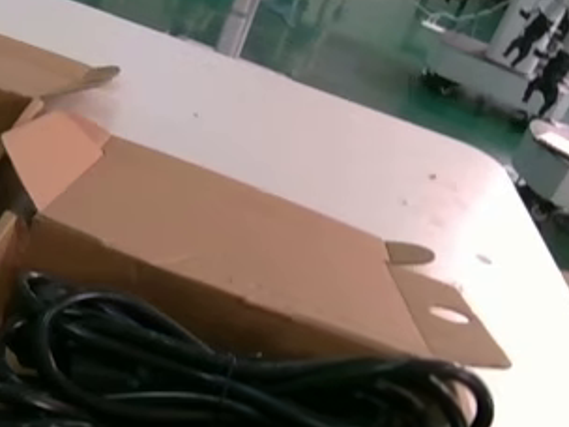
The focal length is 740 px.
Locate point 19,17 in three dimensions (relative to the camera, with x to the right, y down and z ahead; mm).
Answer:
(-276, -204, 725)

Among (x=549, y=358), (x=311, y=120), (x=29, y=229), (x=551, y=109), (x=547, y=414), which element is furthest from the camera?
(x=551, y=109)

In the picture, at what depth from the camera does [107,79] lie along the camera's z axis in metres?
0.611

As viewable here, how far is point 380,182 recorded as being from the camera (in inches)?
27.74

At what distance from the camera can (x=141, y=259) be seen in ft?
1.268

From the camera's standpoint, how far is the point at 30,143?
41.9 centimetres

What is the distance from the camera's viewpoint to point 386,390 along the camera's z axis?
339 mm

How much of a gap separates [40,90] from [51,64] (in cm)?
13.5

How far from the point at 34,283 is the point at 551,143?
2.118 meters

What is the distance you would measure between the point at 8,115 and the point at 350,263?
25.5 cm

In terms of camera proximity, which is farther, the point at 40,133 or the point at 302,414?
the point at 40,133

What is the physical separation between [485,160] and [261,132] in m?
0.298

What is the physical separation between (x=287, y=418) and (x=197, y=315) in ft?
0.325

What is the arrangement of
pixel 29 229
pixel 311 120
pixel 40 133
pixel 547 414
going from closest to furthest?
pixel 29 229 < pixel 40 133 < pixel 547 414 < pixel 311 120

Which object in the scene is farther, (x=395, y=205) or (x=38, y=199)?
(x=395, y=205)

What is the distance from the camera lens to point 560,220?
2319mm

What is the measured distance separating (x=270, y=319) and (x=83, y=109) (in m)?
0.304

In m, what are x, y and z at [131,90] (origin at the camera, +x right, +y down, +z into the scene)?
(-0.144, -0.116, 0.675)

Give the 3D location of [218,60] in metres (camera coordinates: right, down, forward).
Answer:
(-0.076, -0.174, 0.827)

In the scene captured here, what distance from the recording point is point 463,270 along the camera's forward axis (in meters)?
0.616

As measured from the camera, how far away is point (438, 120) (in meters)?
2.968

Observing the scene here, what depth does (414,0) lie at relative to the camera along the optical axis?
15.279 ft

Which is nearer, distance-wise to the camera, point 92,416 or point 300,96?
point 92,416
